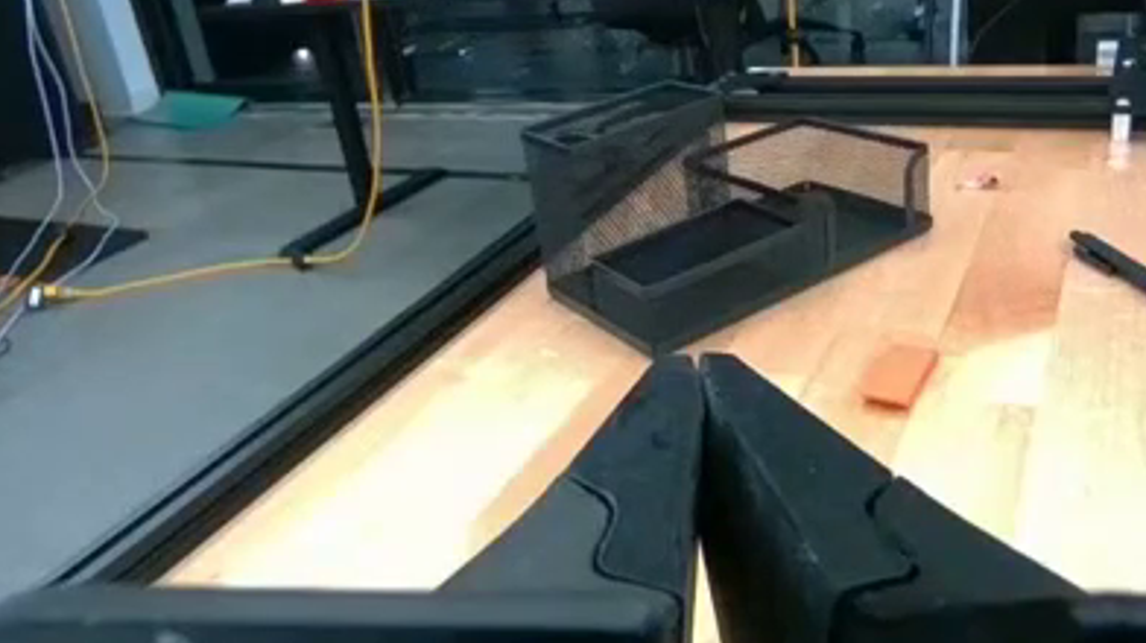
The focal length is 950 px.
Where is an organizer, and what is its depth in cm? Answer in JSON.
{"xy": [694, 223], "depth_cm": 53.8}
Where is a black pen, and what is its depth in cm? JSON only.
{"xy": [1091, 246], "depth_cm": 49.1}
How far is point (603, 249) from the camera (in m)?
0.515
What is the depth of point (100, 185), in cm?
389.5
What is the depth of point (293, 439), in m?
0.423
